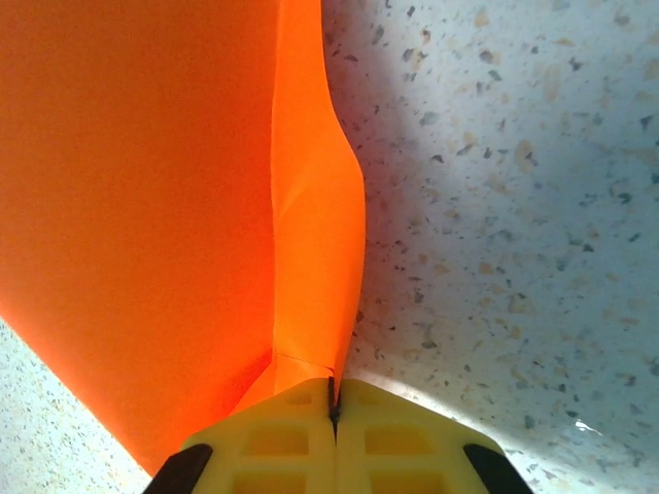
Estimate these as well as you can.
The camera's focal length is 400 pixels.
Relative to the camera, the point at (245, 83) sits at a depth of 91 mm.
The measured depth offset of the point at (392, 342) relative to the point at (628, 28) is 36 mm.
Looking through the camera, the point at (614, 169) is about 69 mm away.
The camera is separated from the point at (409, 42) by 81 mm.
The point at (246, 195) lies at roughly 99 mm from the camera.
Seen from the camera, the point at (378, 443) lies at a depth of 70 mm.
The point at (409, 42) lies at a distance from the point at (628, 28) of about 36 mm.
